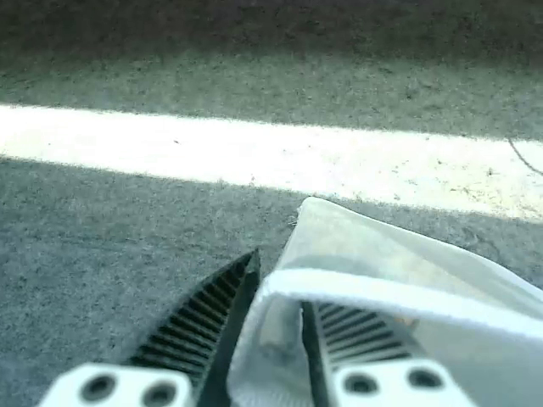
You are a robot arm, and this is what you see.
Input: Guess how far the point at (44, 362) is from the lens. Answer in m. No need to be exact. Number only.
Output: 0.22
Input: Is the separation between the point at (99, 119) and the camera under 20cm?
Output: no
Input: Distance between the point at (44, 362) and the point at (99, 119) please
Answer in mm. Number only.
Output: 163
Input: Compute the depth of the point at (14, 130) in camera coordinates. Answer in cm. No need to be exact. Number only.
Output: 27
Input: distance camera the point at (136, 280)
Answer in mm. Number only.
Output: 240
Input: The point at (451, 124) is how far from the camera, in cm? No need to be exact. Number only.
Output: 28
